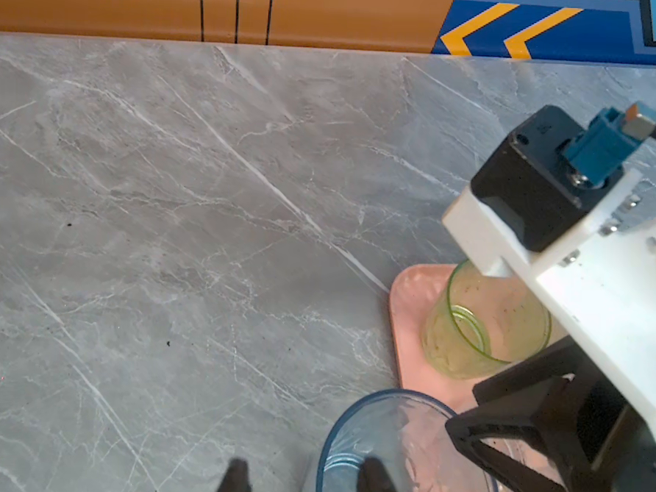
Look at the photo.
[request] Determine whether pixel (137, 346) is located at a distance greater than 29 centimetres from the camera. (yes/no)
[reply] yes
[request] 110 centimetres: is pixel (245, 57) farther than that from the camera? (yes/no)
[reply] no
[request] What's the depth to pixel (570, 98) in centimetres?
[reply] 58.0
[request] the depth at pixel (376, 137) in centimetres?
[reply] 49.8
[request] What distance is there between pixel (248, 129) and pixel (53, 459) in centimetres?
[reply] 29.6
